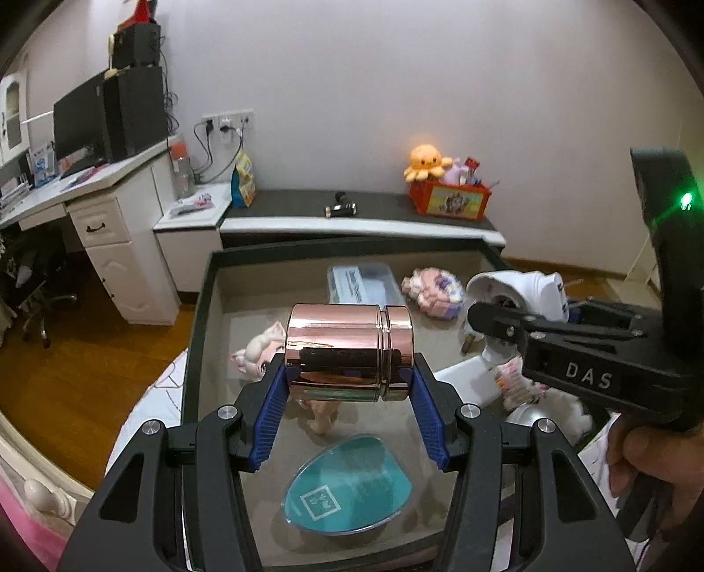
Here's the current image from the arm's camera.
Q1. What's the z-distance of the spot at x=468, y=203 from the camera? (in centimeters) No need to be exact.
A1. From where the picture was taken, the spot at x=468, y=203 is about 107 cm away.

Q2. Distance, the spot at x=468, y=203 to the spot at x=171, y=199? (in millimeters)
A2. The direct distance between the spot at x=468, y=203 and the spot at x=171, y=199 works out to 1323 mm.

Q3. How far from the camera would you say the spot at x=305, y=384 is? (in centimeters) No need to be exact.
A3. The camera is separated from the spot at x=305, y=384 by 10 cm.

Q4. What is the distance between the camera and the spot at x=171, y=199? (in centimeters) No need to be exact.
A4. The camera sees the spot at x=171, y=199 at a depth of 98 cm.

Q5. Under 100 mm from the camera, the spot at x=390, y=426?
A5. No.

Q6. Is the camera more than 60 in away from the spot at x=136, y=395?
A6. No.

